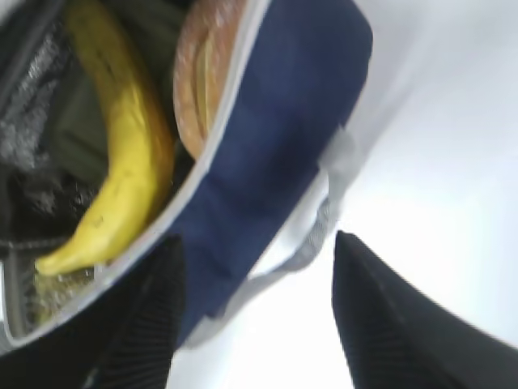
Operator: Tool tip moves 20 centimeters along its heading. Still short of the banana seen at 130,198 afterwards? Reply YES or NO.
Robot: NO
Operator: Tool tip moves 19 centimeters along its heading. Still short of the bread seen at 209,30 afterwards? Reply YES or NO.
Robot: NO
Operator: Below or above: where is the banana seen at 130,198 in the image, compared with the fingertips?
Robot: above
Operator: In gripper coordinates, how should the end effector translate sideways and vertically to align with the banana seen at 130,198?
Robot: left: 2.8 inches, down: 1.3 inches
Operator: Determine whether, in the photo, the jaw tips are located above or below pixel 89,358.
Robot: above
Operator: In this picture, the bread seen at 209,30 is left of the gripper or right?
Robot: left
